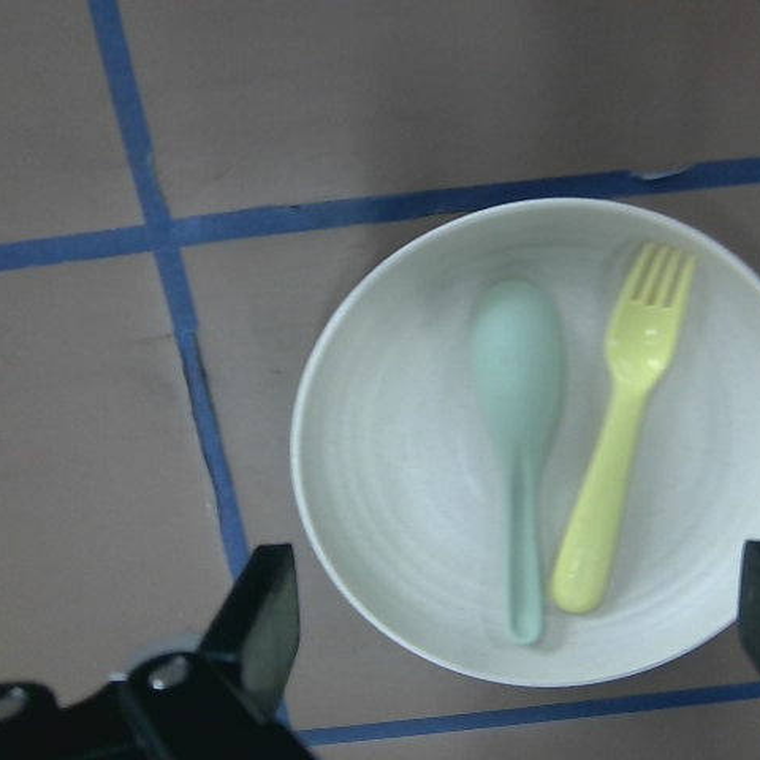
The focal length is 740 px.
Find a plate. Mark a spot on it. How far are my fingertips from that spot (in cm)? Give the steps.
Where the fingertips would meet: pixel (517, 557), depth ~ 15.9 cm
Plate: pixel (396, 474), depth ~ 30.7 cm
Forward = object depth - fingertip depth = 30.7 - 15.9 = 14.8 cm
Right of the fingertips ~ -4.0 cm
Down from the fingertips ~ 0.2 cm
Distance = sqrt(forward**2 + right**2 + down**2) = sqrt(14.8**2 + (-4.0)**2 + 0.2**2) = 15.3 cm
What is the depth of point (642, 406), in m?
0.29
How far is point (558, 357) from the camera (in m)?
0.29
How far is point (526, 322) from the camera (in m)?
0.28
